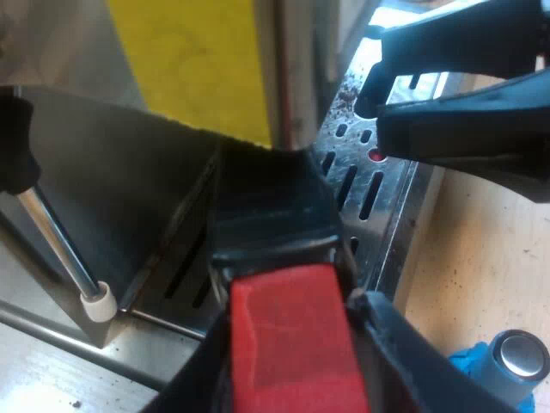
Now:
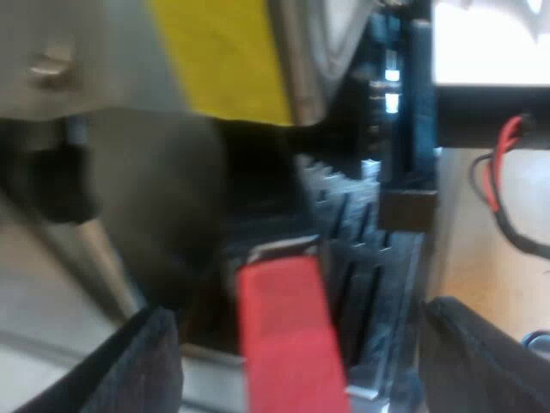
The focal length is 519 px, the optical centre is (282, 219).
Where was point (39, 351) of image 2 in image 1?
out of view
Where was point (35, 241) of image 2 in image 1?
out of view
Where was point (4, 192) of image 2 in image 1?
out of view
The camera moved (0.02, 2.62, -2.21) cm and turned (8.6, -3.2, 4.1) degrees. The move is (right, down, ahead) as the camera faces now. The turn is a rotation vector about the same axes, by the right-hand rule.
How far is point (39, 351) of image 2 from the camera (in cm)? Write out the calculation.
In image 1: out of view, so can't triangulate
Estimated depth ~ 29.4 cm
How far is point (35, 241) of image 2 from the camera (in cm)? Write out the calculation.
In image 1: out of view, so can't triangulate
Estimated depth ~ 21.2 cm
